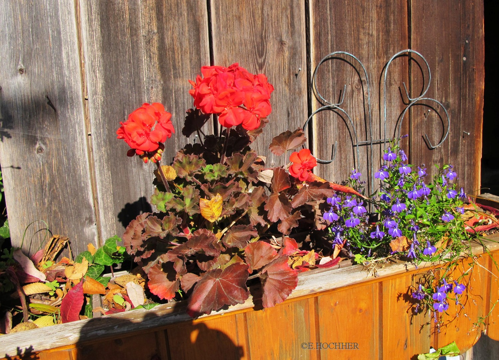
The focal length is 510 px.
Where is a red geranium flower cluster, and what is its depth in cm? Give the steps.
Position in the image: (233, 95)
Opposite edges: (189, 81), (271, 107)
Size in pixels = √((271 − 189)² + (107 − 81)²) = 86 px
True size ≈ 11.7 cm
Depth = focal length × true size ÷ size in pixels = 510 × 11.7 ÷ 86 = 69.4 cm
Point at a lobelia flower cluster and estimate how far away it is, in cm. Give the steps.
Position in the image: (404, 221)
Opposite edges: (350, 182), (464, 286)
Size in pixels = √((464 − 350)² + (286 − 182)²) = 154 px
True size ≈ 24.9 cm
Depth = focal length × true size ÷ size in pixels = 510 × 24.9 ÷ 154 = 82.5 cm
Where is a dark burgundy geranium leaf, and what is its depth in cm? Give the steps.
Position in the image: (219, 289)
Opposite edges: (187, 309), (247, 272)
Size in pixels = √((247 − 187)² + (309 − 272)²) = 70 px
True size ≈ 9.3 cm
Depth = focal length × true size ÷ size in pixels = 510 × 9.3 ÷ 70 = 67.8 cm
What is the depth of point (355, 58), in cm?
94.4
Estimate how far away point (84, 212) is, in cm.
86.9
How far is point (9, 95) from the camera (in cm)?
81.6
